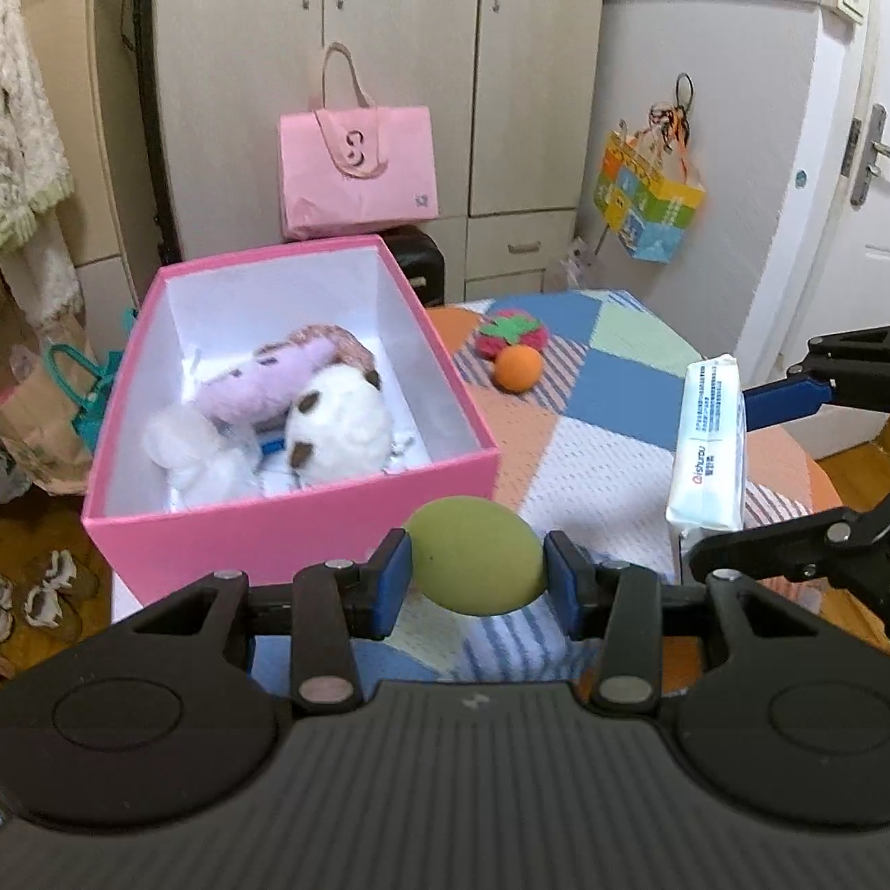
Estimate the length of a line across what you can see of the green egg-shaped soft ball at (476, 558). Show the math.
True size ≈ 4.0 cm
Edge pixels: (467, 496), (486, 615)
Size in pixels = √((486 − 467)² + (615 − 496)²) = 121 px
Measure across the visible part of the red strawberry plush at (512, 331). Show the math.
True size ≈ 6.6 cm
Edge pixels: (475, 337), (544, 327)
Size in pixels = √((544 − 475)² + (337 − 327)²) = 70 px
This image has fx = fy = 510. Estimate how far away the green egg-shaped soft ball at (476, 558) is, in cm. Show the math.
Depth = focal length × true size ÷ size in pixels = 510 × 4.0 ÷ 121 = 16.9 cm
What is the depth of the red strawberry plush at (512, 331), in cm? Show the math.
Depth = focal length × true size ÷ size in pixels = 510 × 6.6 ÷ 70 = 48.1 cm
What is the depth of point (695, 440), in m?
0.162
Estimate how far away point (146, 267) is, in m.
1.091
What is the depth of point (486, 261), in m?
1.345
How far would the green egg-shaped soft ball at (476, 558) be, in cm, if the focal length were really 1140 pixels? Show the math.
Depth = focal length × true size ÷ size in pixels = 1140 × 4.0 ÷ 121 = 37.7 cm
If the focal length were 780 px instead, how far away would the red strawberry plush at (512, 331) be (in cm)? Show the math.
Depth = focal length × true size ÷ size in pixels = 780 × 6.6 ÷ 70 = 73.5 cm
